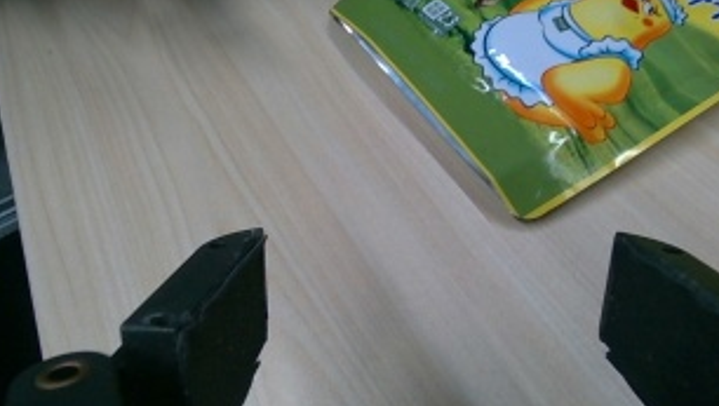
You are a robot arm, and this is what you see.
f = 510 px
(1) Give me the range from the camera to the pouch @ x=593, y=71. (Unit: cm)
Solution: 16.8
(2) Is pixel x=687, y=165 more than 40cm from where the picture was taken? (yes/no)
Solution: no
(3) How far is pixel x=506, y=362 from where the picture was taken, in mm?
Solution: 139
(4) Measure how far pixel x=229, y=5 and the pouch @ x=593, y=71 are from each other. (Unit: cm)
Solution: 18.3
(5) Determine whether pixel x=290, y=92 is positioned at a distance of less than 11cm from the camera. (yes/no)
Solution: no
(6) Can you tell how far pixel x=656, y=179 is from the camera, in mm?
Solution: 161
